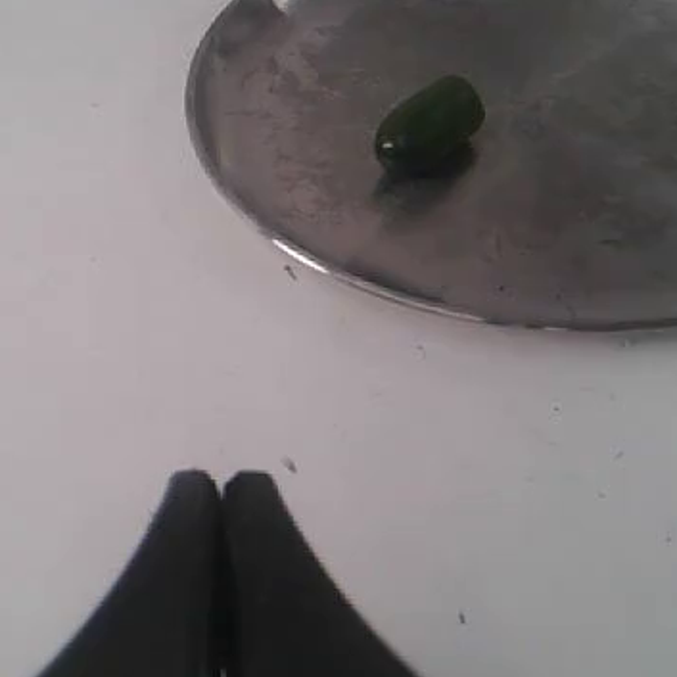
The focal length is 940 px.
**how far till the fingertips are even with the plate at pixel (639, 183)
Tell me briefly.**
Close to 0.208 metres.

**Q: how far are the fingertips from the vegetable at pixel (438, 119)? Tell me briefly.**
Around 0.235 metres, I'd say.

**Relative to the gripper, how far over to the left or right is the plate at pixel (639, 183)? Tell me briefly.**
Around 0.142 metres to the right.

